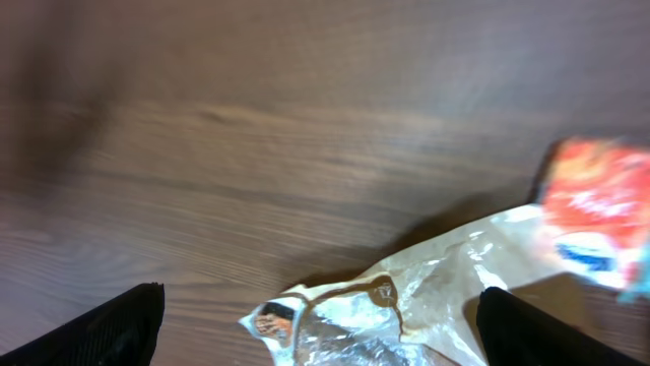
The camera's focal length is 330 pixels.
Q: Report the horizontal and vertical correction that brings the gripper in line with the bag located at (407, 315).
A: 5.8 cm to the right, 10.4 cm down
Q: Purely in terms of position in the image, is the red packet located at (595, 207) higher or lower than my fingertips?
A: higher
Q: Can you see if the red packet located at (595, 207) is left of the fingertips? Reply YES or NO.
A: NO
